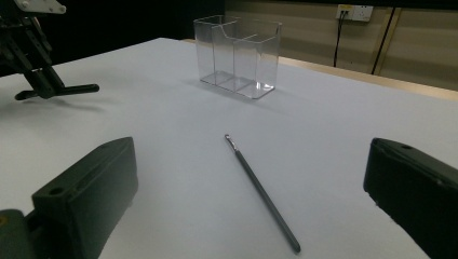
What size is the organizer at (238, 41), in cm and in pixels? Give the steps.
Actual size: about 12.8 cm
Opposite edges: (198, 53), (277, 60)
Size in pixels = sqrt((277 - 198)^2 + (60 - 53)^2) = 79 px
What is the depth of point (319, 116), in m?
0.311
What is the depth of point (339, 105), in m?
0.333
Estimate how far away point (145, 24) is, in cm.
98.2
